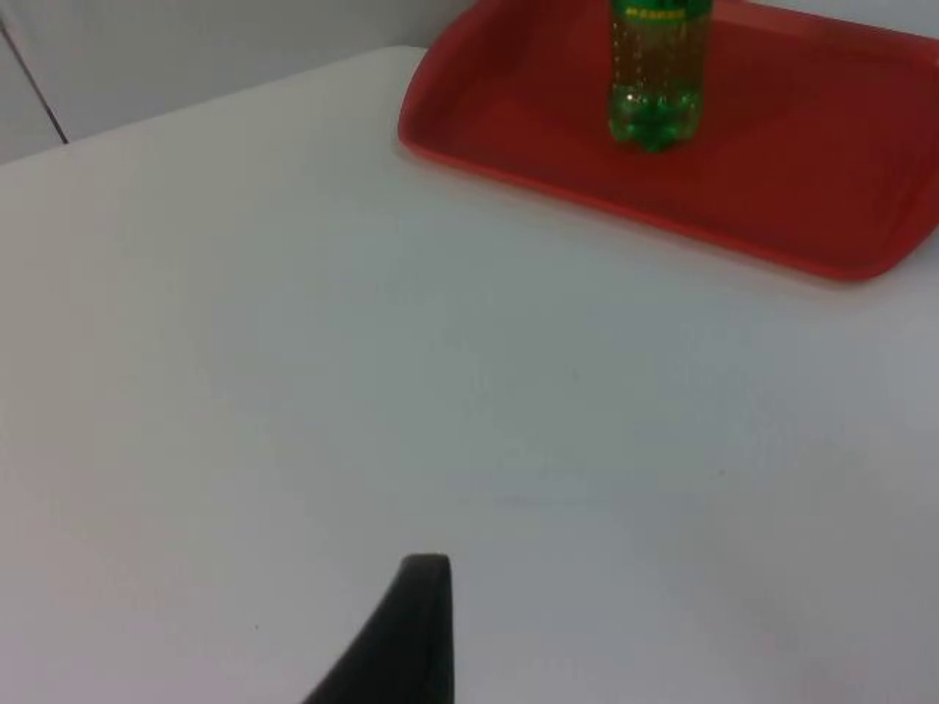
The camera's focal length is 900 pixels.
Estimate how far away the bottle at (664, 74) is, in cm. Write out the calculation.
Actual size ≈ 5.7 cm
Edges: (614, 73), (702, 76)
Size in pixels = sqrt((702 - 614)^2 + (76 - 73)^2) = 88 px
Depth = focal length * actual size / size in pixels = 900 * 5.7 / 88 = 58.3 cm
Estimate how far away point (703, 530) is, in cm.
43.6
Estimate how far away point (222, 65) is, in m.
0.70
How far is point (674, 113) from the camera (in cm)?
60.0
